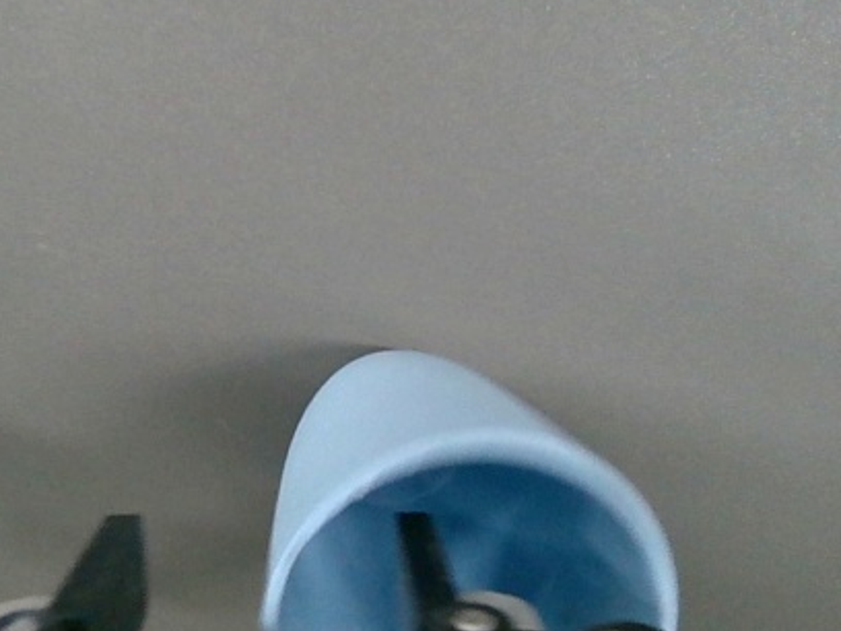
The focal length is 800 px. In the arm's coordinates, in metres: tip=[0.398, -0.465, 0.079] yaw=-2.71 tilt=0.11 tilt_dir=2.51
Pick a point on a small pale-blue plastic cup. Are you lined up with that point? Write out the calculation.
Small pale-blue plastic cup: pixel (448, 495)
Going straight down, the gripper lands at: (269, 589)
Error right in the image ≈ 0.051 m
Error up in the image ≈ -0.009 m (as if seen from straight overhead; perspective puts the point's pixel above the landing spot)
Image right, in the arm's axes = (cos(yaw), sin(yaw)) = (cos(-2.71), sin(-2.71)) = (-0.908, -0.418)
Image up, in the arm's axes = (-sin(yaw), cos(yaw)) = (0.418, -0.908)
Move = error right × image right + error up × image up = 0.051 × (-0.908, -0.418) + (-0.009) × (0.418, -0.908) = (-0.050, -0.013) m
Target = tip + move = (0.398, -0.465) + (-0.050, -0.013) = (0.348, -0.478) m
Length of the move = √((-0.050)² + (-0.013)²) = 0.052 m
Lined up (within 0.02 m)? 0.052 ≥ 0.02, so no
